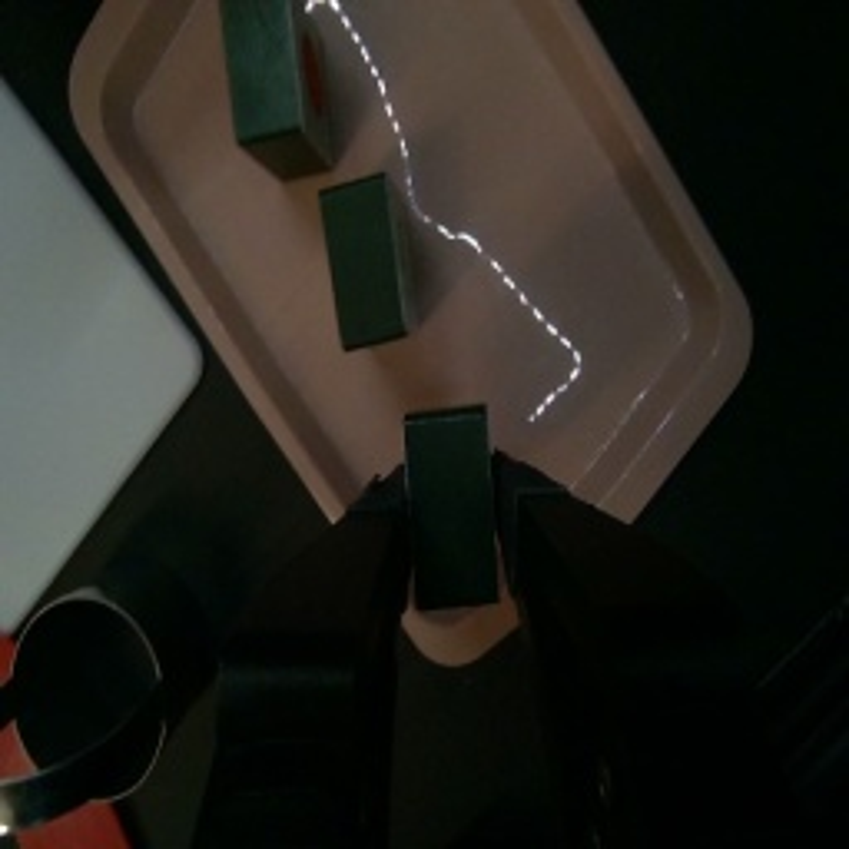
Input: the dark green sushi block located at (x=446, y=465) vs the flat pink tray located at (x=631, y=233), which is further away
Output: Between the dark green sushi block located at (x=446, y=465) and the flat pink tray located at (x=631, y=233), the greater distance from the camera belongs to the flat pink tray.
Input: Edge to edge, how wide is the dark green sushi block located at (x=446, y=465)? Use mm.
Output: The dark green sushi block located at (x=446, y=465) measures 19 mm across.
